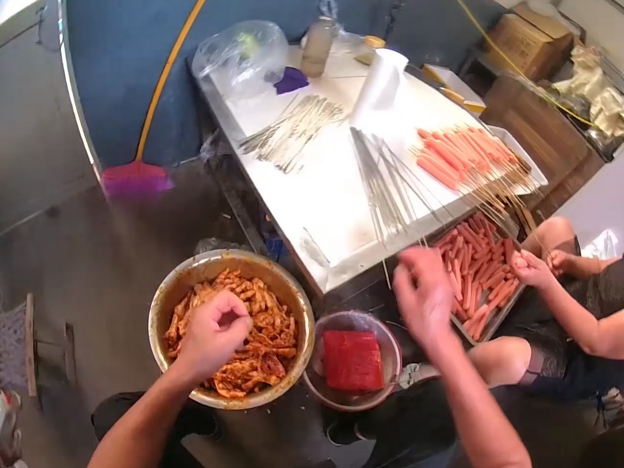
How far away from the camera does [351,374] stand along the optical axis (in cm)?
61.2

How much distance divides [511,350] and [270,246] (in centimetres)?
67.9

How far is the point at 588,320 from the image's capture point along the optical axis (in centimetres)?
42.1

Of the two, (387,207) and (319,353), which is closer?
(387,207)

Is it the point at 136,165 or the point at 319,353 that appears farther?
the point at 136,165

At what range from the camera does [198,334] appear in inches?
12.44

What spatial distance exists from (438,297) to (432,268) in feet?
0.128

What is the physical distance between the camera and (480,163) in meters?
0.661

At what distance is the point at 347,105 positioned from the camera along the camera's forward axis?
28.02 inches

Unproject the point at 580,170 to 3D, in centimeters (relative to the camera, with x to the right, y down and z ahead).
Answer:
(122.1, -32.1, 92.4)

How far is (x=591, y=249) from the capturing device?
878mm

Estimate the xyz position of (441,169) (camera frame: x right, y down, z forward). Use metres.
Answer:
(0.296, -0.153, 0.629)

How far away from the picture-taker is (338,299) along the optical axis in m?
0.775

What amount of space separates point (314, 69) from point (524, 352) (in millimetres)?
903

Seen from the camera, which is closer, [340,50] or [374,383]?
[374,383]

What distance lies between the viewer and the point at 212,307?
33.4cm

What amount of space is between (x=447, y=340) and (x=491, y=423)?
0.138 meters

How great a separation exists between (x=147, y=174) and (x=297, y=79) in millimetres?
653

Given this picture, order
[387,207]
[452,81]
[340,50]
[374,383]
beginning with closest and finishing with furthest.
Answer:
[387,207] < [374,383] < [340,50] < [452,81]

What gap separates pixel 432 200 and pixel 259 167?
35.9 centimetres

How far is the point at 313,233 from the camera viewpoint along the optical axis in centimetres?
48.4

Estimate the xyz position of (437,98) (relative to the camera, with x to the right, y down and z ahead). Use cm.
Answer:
(40.0, -46.0, 84.7)

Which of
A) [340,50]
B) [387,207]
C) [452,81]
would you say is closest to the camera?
[387,207]
